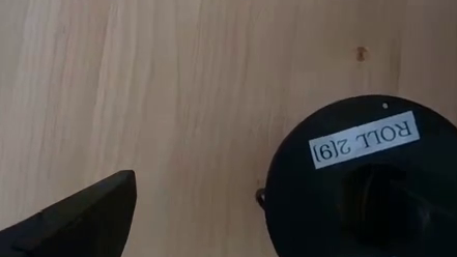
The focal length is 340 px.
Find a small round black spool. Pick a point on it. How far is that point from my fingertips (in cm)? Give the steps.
Where the fingertips would meet: pixel (257, 187), depth ≈ 11.0 cm
Small round black spool: pixel (342, 213), depth ≈ 10.1 cm
Forward = object depth - fingertip depth = 10.1 - 11.0 = -0.9 cm
Right of the fingertips ≈ 2.5 cm
Down from the fingertips ≈ 0.7 cm
Straight-line distance = sqrt(forward^2 + right^2 + down^2) = sqrt((-0.9)^2 + 2.5^2 + 0.7^2) = 2.7 cm
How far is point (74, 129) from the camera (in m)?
0.155
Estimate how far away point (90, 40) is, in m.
0.157
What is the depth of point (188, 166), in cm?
14.6
